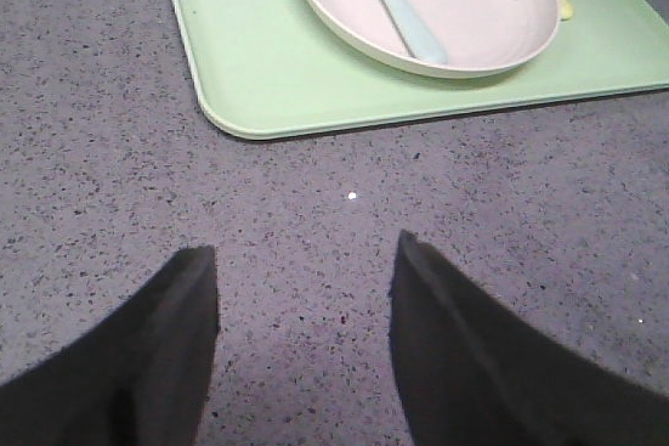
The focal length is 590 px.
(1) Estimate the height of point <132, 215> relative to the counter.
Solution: 0 mm
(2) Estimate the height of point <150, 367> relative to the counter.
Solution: 192 mm
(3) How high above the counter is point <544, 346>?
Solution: 202 mm
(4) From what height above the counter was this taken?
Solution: 274 mm
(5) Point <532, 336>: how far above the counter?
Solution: 200 mm
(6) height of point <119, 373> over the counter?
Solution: 196 mm
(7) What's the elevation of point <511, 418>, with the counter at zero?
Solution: 206 mm
